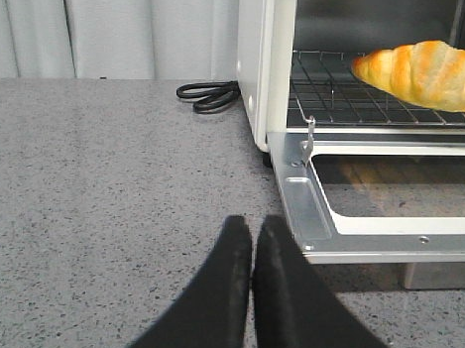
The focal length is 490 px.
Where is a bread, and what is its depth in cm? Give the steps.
Location: (431, 74)
Opposite edges: (439, 109), (454, 49)
Size in the image = √((454 − 439)² + (109 − 49)²) = 62 px
Actual size ≈ 5.3 cm
Depth = focal length × actual size / size in the image = 490 × 5.3 / 62 = 41.9 cm
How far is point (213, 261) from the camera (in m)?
0.09
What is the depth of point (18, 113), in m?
0.55
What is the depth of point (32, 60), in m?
0.66
